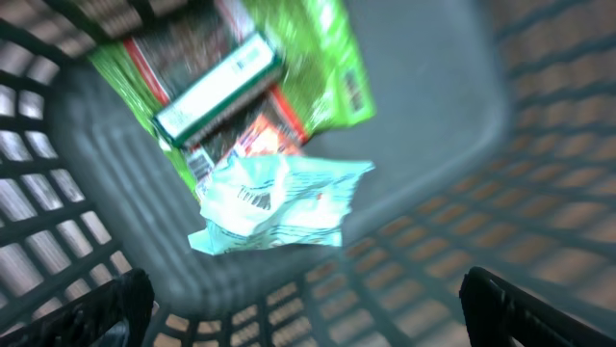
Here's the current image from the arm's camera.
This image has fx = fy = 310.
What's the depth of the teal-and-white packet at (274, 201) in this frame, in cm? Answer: I'd say 21.1cm.
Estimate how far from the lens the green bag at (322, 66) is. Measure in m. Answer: The green bag at (322, 66) sits about 0.243m away.
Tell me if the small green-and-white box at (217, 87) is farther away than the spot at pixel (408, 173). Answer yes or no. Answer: no
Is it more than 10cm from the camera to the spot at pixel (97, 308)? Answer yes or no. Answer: no
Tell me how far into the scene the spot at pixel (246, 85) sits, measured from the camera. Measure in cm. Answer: 20.0cm, roughly.
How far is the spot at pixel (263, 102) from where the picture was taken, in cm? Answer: It's roughly 23.7cm from the lens.
